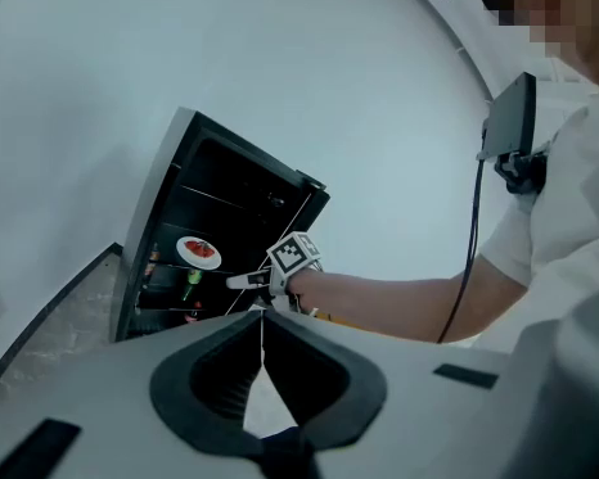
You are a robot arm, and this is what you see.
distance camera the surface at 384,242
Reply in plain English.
I'd estimate 5.1 ft.
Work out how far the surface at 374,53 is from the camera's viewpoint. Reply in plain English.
Maybe 2.8 ft.
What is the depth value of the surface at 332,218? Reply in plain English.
Somewhere near 4.3 ft.
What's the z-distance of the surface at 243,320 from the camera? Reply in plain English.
0.3 ft.
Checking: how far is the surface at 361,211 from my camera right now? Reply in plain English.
About 4.4 ft from the camera.
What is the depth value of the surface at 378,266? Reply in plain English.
Depth: 5.5 ft.
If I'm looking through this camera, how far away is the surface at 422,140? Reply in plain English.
Its depth is about 3.9 ft.
